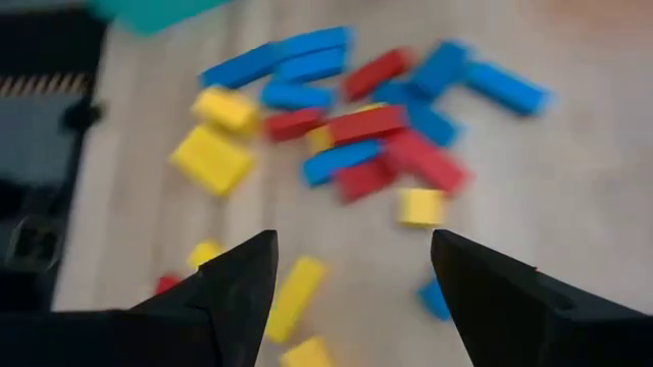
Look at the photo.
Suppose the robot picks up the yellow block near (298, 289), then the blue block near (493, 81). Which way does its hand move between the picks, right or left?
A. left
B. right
B
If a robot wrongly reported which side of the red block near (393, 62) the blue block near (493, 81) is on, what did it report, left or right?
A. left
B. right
A
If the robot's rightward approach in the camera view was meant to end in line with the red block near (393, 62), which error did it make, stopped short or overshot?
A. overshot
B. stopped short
B
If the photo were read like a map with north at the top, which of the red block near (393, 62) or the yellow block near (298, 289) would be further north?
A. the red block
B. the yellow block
A
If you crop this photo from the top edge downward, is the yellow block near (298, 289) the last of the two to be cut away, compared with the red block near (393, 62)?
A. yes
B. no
A
